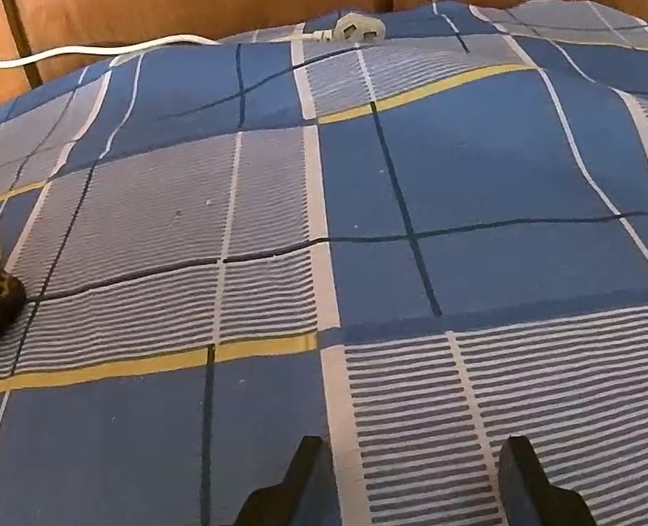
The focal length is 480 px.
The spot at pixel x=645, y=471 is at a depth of 10.0 cm.
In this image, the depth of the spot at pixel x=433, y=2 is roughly 41.8 cm.
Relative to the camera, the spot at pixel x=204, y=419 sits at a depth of 13.5 cm.
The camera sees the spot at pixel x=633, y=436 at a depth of 10.8 cm.
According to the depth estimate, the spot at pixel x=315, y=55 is 27.5 cm from the camera.
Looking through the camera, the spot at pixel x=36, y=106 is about 37.3 cm away.
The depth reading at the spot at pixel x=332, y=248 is 18.2 cm.
